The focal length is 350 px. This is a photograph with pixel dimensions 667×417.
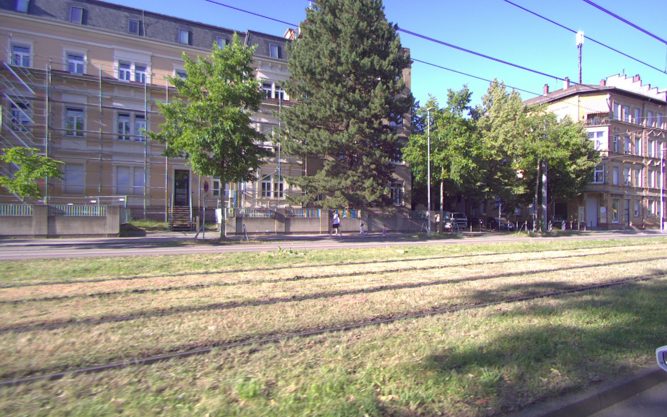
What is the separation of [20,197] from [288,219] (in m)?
16.5

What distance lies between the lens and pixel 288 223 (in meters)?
25.3

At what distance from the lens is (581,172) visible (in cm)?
3955

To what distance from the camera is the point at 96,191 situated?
92.1 ft

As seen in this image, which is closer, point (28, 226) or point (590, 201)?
point (28, 226)

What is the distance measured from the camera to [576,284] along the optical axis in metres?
6.61

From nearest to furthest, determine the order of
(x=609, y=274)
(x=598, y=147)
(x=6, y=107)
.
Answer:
(x=609, y=274), (x=6, y=107), (x=598, y=147)

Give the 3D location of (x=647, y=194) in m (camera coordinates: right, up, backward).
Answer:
(40.34, 1.71, -44.64)

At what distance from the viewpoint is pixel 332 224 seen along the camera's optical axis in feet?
80.4

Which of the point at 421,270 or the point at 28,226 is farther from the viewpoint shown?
the point at 28,226

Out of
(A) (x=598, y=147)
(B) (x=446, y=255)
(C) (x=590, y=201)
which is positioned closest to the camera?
(B) (x=446, y=255)

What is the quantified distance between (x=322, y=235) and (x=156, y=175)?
1645cm

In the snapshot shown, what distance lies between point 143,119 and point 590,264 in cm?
3060

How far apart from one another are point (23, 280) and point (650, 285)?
37.4 ft

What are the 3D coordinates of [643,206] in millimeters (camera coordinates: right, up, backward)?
(39440, 238, -44224)

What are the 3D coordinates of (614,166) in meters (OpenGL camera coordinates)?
(33.99, 4.84, -42.02)

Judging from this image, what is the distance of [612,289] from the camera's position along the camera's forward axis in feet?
18.9

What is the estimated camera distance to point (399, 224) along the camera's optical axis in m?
29.2

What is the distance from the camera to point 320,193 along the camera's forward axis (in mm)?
35954

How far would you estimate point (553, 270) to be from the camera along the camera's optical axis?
25.7 feet

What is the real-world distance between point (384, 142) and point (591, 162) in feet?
80.4

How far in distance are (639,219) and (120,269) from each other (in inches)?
2217
